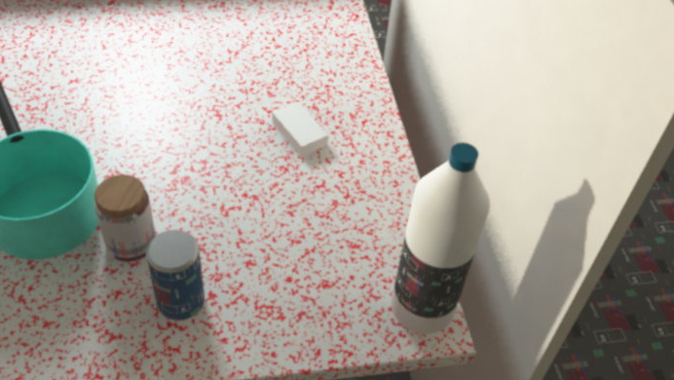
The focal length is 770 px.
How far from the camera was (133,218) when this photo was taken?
101.8 cm

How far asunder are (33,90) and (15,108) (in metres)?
0.051

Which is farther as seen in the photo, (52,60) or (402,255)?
(52,60)

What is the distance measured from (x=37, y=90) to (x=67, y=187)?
24.2 cm

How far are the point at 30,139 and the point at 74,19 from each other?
0.400 metres

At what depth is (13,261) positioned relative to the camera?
1076mm

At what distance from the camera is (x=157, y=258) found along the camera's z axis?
3.114 ft

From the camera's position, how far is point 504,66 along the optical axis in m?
1.084

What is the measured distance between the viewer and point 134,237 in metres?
1.045

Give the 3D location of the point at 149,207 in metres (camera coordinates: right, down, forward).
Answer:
(-0.257, 0.023, 1.045)

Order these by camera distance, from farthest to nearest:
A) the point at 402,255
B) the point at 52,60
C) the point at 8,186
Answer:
the point at 52,60
the point at 8,186
the point at 402,255

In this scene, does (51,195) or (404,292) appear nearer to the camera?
(404,292)

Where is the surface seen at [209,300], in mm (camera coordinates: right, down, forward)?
(-175, 152, 1057)

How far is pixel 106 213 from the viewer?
100.7 centimetres

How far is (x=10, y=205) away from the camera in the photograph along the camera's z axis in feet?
3.724

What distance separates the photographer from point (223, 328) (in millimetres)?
1030

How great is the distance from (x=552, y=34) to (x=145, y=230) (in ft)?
1.936
